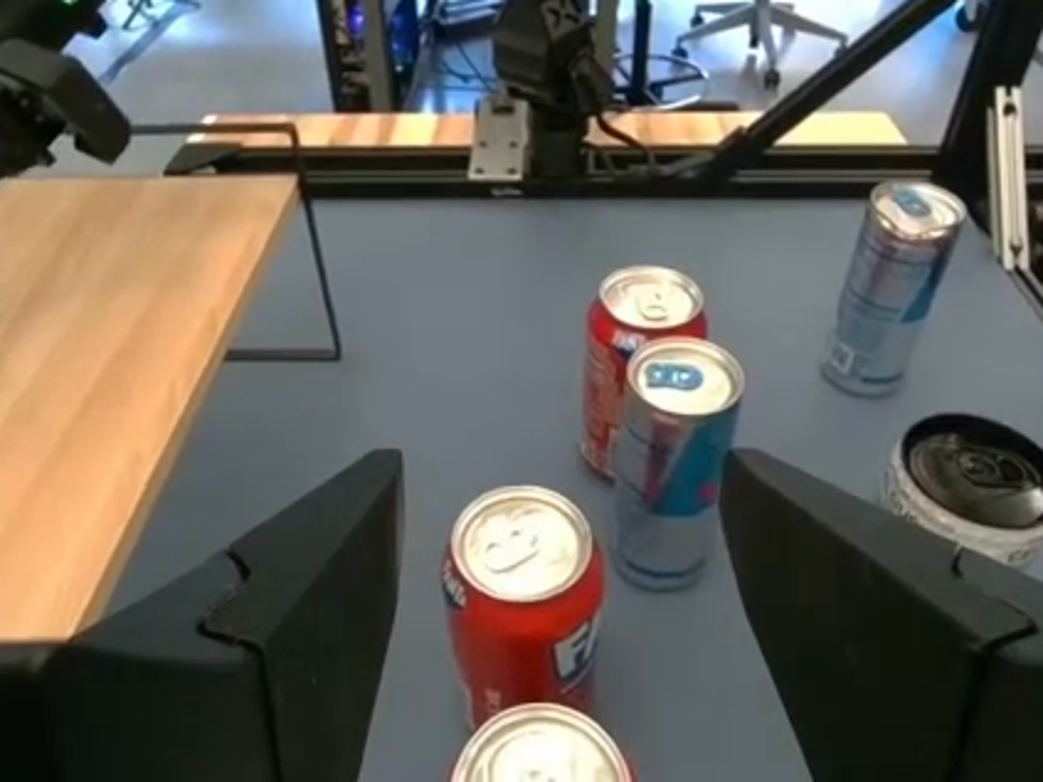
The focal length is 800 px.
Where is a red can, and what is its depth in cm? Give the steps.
Pixel: (521, 561)
Opposite edges: (449, 611), (602, 590)
Size in pixels = √((602 − 449)² + (611 − 590)²) = 154 px
Actual size ≈ 6.1 cm
Depth = focal length × actual size / size in pixels = 800 × 6.1 / 154 = 31.7 cm
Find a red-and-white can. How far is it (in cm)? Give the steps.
Pixel: (647, 304)
Opposite edges: (582, 415), (679, 272)
Size in pixels = √((679 − 582)² + (415 − 272)²) = 173 px
Actual size ≈ 10.1 cm
Depth = focal length × actual size / size in pixels = 800 × 10.1 / 173 = 46.7 cm
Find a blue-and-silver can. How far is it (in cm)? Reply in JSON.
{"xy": [686, 373], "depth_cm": 36.7}
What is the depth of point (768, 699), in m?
0.390
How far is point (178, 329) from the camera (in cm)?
38.1
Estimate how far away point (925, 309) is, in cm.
50.2
